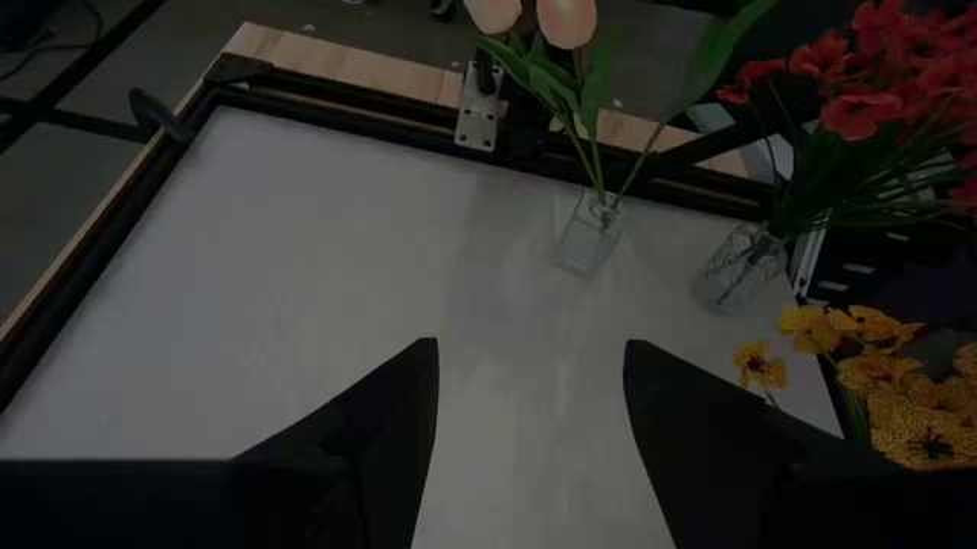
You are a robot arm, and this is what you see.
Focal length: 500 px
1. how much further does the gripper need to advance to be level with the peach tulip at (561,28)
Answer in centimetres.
Something like 21.5 cm.
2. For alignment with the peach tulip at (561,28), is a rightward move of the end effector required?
Yes
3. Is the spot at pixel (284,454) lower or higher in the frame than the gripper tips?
The spot at pixel (284,454) is lower in the frame.
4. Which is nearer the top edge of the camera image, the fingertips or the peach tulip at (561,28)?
The peach tulip at (561,28) is nearer the top of the camera image than the fingertips.
